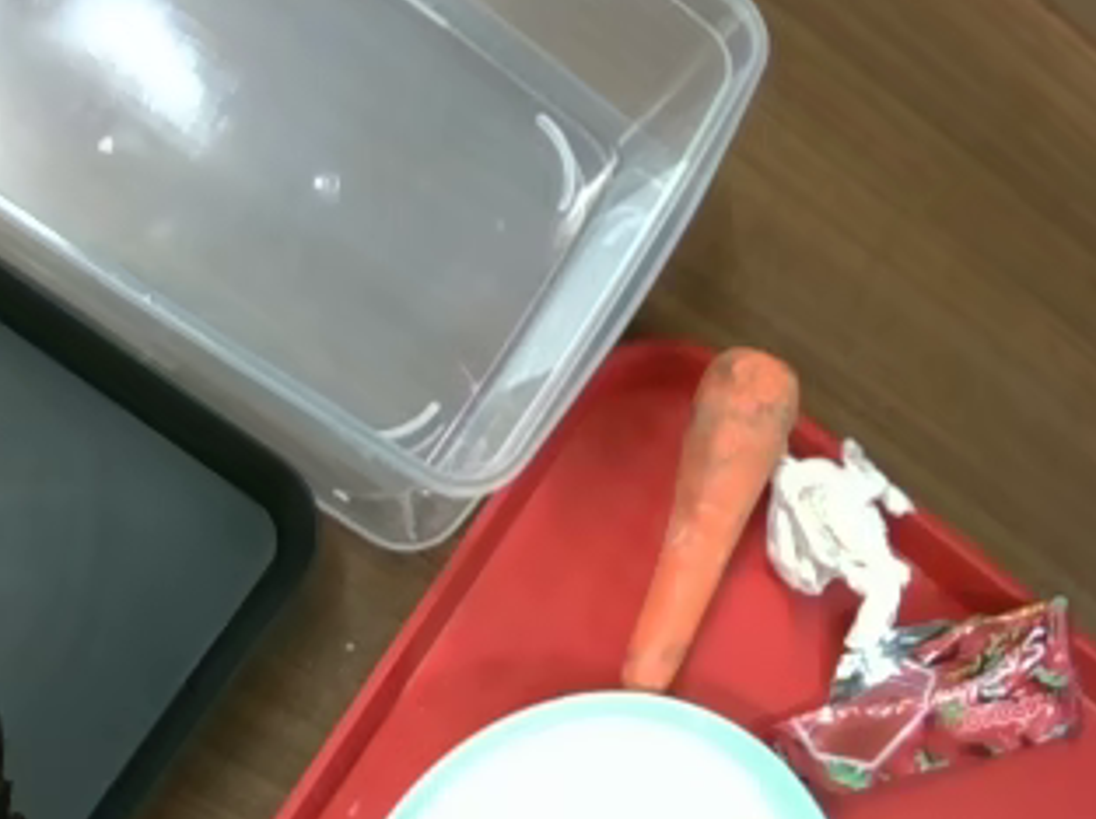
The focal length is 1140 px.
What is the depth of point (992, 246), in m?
0.496
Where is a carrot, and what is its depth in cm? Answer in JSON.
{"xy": [747, 393], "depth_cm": 39.3}
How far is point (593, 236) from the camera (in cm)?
40.3
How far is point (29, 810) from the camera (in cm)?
34.0
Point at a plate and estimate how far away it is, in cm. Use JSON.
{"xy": [614, 778], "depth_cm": 38.7}
